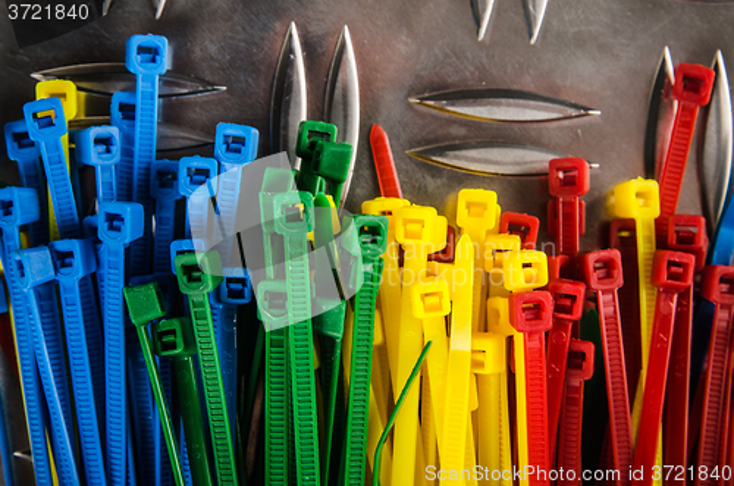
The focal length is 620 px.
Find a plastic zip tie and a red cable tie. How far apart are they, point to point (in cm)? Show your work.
Plastic zip tie: pixel (681, 344), depth ≈ 9.3 cm
Red cable tie: pixel (560, 347), depth ≈ 8.7 cm
Gap in the image plane ≈ 2.0 cm
Depth gap = 9.3 - 8.7 = 0.6 cm
Distance = sqrt(gap in the image plane^2 + depth gap^2) = sqrt(2.0^2 + 0.6^2) = 2.1 cm
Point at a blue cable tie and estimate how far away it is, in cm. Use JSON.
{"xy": [146, 134], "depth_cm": 8.6}
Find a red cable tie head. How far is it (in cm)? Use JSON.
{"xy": [689, 237], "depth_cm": 9.3}
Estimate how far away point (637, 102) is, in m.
0.101
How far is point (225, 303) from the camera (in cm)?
8.5
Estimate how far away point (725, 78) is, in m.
0.101
